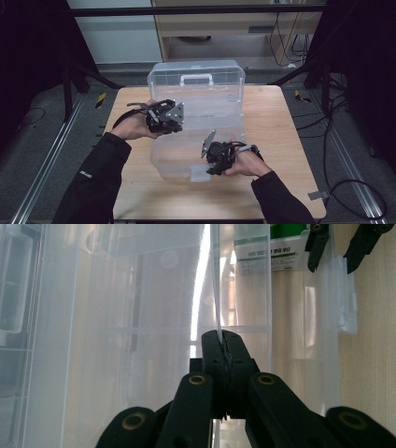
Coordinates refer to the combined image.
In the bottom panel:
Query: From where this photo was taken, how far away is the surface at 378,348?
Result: The surface at 378,348 sits about 237 mm away.
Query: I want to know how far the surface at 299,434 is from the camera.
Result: Roughly 49 mm.
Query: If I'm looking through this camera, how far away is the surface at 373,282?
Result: Maybe 246 mm.
